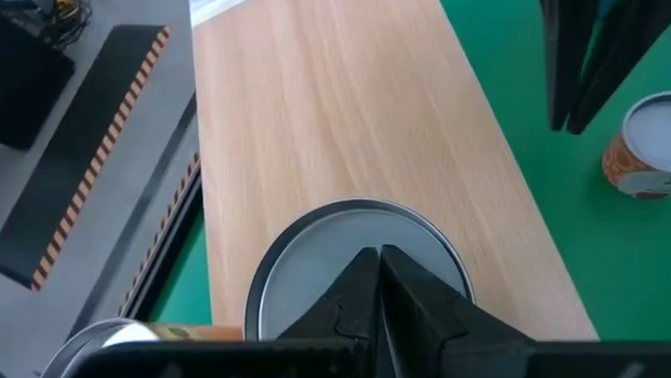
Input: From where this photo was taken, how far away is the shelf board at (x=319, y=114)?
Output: 246 mm
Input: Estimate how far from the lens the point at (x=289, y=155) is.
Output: 244 mm
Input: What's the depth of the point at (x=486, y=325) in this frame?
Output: 61 mm
